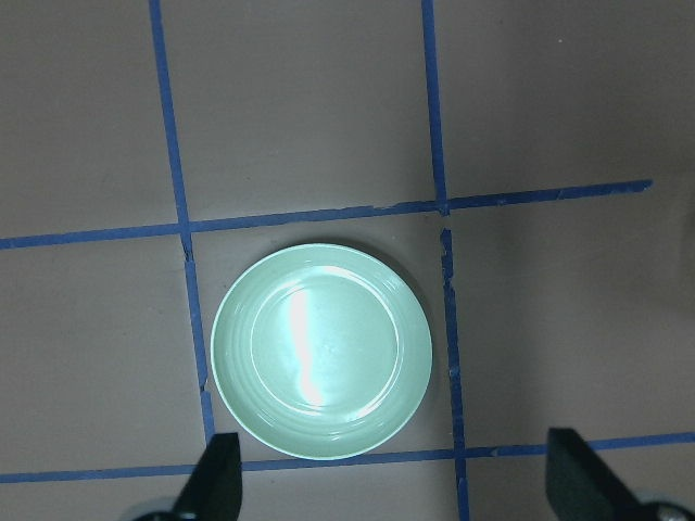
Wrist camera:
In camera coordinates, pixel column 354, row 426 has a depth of 480 mm.
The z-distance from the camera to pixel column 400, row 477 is 493 mm.
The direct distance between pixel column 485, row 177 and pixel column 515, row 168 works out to 27 mm.
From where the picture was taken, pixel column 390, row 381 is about 474 mm away.
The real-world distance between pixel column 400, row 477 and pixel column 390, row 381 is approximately 101 mm.
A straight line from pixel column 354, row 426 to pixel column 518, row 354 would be 170 mm long.
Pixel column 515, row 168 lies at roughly 453 mm from the camera.
